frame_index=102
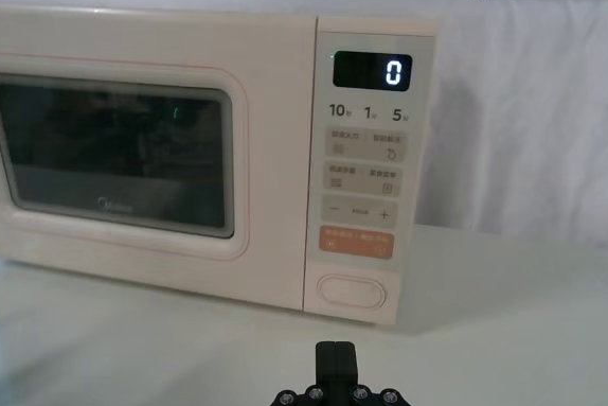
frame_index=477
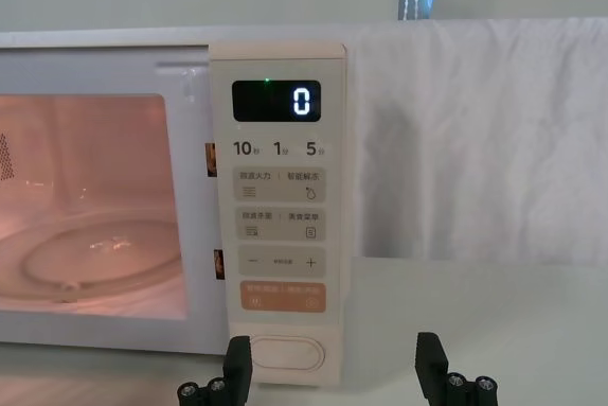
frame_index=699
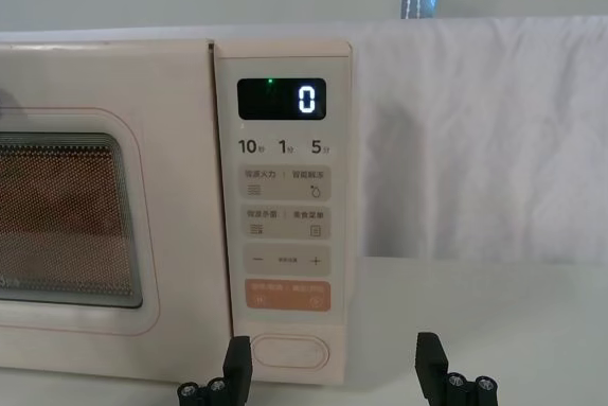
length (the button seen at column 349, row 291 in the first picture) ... 59 mm
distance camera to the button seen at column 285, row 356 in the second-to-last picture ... 304 mm
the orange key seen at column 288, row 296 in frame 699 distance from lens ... 288 mm
